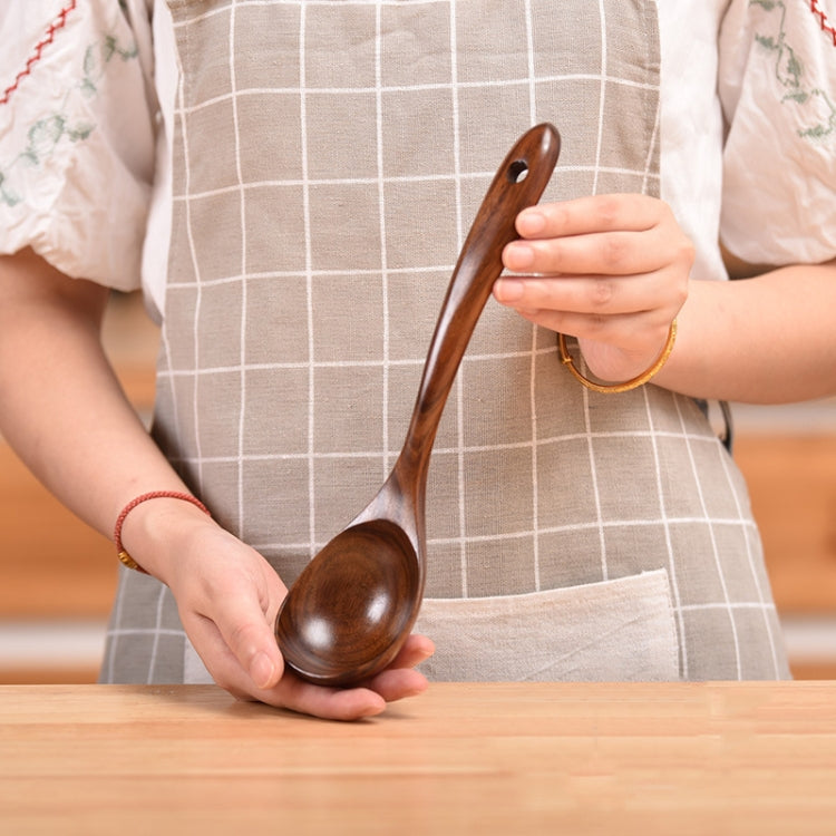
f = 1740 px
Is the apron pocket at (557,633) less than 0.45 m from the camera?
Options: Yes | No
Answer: No
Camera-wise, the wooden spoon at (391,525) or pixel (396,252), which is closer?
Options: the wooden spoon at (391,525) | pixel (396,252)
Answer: the wooden spoon at (391,525)
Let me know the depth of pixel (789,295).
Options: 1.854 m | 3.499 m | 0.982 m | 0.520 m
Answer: 0.982 m
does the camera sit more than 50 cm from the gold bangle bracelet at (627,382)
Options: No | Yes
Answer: Yes
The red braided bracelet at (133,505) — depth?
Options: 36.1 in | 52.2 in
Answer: 36.1 in
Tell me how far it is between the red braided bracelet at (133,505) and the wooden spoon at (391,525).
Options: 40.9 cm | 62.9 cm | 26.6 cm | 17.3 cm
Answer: 17.3 cm
